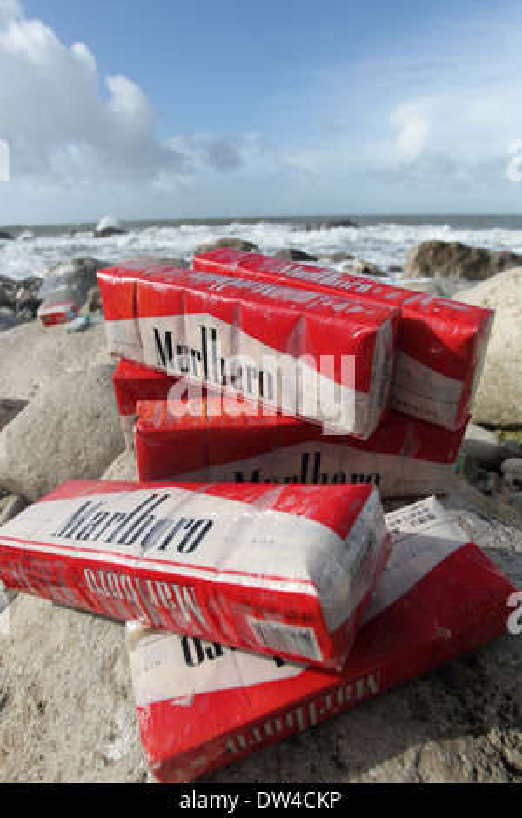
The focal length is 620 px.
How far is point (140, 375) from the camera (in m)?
0.633
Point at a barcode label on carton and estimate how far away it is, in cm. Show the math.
Pixel: (286, 637)
Edges: (247, 620), (319, 650)
Span in pixels = sqrt((319 - 247)**2 + (650 - 620)**2) = 78 px
Physical span ~ 4.5 cm
Depth = focal length * physical span / span in pixels = 620 * 4.5 / 78 = 35.8 cm
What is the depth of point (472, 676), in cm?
41.4
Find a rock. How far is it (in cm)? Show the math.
Pixel: (70, 279)
Edges: (39, 291), (105, 265)
Span in pixels = sqrt((105 - 39)**2 + (291 - 265)**2) = 71 px
Physical span ~ 23.6 cm
Depth = focal length * physical span / span in pixels = 620 * 23.6 / 71 = 206.1 cm
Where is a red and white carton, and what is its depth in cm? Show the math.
Pixel: (287, 448)
Edges: (134, 437), (455, 462)
Span in pixels = sqrt((455 - 134)**2 + (462 - 437)**2) = 322 px
Physical span ~ 29.0 cm
Depth = focal length * physical span / span in pixels = 620 * 29.0 / 322 = 55.8 cm
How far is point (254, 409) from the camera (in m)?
0.558
